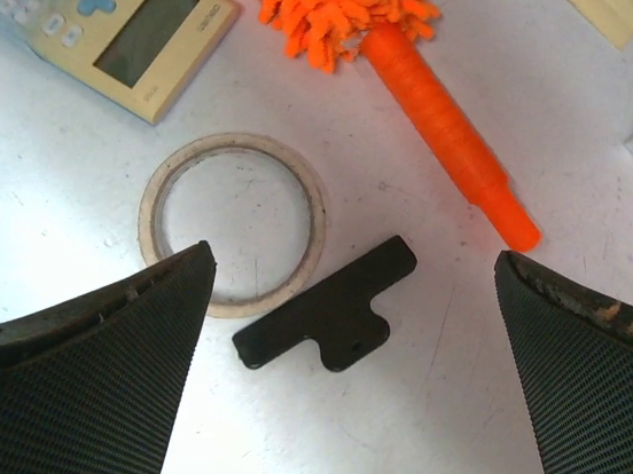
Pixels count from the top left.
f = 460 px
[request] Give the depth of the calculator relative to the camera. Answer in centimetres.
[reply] 22.6cm
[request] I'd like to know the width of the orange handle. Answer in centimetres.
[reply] 2.3cm
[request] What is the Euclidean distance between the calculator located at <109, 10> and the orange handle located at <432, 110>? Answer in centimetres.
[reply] 17.0cm
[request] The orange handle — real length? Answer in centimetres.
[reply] 13.9cm
